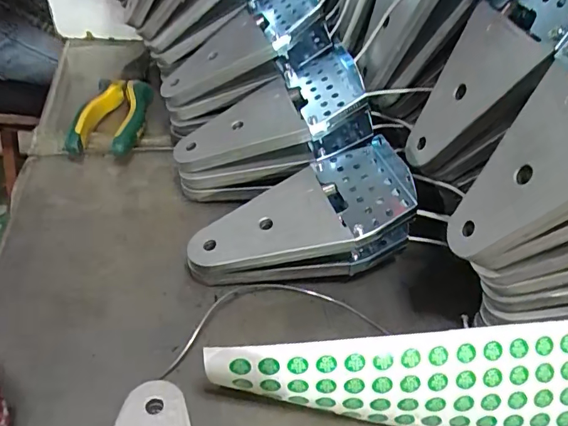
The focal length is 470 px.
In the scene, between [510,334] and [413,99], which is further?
[413,99]

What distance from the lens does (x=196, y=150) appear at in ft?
1.09

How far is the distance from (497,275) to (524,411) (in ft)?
0.21

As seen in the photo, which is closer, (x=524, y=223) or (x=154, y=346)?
(x=524, y=223)

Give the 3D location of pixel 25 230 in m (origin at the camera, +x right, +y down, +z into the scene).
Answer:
(-0.170, 0.011, 0.308)

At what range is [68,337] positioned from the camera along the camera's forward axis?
266 mm

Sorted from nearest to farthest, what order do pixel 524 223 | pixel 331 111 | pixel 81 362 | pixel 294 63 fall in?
pixel 524 223, pixel 81 362, pixel 331 111, pixel 294 63

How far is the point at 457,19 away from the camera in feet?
0.92

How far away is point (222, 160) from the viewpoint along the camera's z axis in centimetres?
32.5

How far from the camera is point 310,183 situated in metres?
0.30

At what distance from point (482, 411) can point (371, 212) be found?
11.9cm

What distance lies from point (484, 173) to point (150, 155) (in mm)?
257

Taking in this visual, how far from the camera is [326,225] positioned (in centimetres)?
27.7

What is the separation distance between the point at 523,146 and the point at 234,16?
265mm

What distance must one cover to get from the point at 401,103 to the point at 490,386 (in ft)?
0.62

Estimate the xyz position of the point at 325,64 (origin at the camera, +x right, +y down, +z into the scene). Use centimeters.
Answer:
(3.1, -10.9, 34.5)

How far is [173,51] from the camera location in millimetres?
402

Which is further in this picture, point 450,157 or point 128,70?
point 128,70

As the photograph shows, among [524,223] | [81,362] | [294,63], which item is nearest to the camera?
[524,223]

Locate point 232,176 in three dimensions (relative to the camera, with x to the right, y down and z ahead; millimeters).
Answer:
(-37, -26, 332)

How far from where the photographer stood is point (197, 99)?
368 mm

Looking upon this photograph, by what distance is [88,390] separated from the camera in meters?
0.24

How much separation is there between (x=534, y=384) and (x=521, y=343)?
0.070 feet
